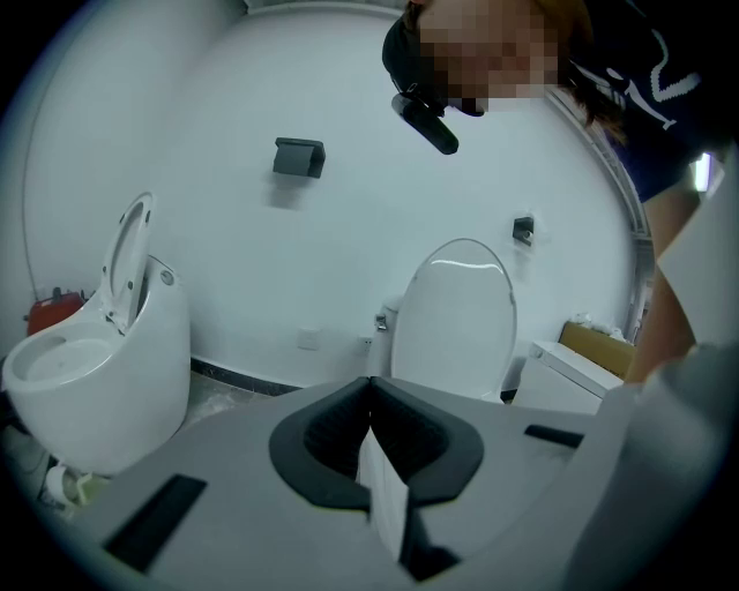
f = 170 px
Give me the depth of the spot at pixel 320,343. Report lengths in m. Estimated at 0.734 m.
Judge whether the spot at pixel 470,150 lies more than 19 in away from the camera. Yes.
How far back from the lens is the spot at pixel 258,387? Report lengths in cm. Looks like 73.8 cm.
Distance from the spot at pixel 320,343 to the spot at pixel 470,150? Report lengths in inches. About 47.2 in, straight-line.
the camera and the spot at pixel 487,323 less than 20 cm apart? No.
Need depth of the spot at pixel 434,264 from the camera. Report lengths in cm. Depth: 40.8 cm.
